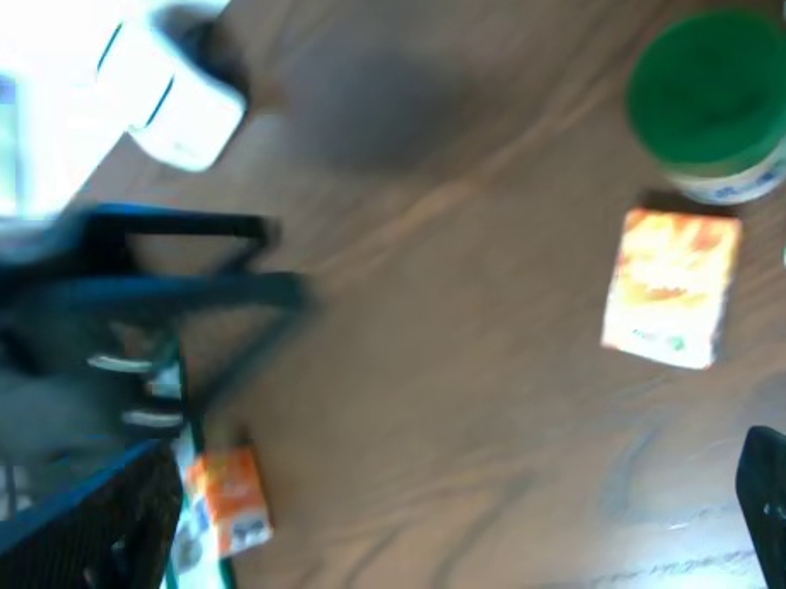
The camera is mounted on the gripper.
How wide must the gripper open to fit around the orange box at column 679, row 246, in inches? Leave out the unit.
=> 2.1
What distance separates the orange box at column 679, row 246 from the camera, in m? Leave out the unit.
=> 0.273
